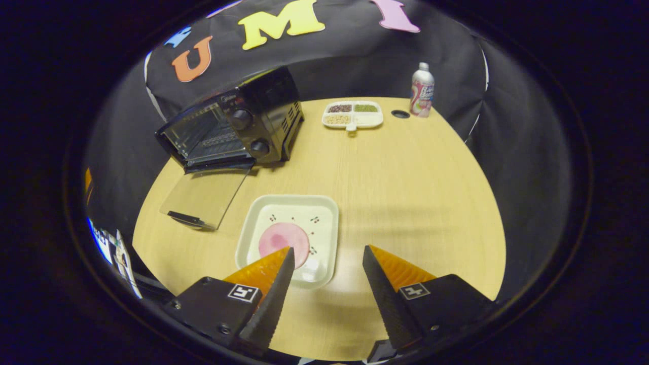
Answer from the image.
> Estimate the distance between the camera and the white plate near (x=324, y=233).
21.2 cm
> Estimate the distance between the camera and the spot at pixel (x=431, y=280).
6.7 cm
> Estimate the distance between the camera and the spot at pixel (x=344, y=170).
27.9 cm
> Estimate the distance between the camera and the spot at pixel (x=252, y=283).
7.7 cm
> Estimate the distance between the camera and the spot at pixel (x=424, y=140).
29.6 cm
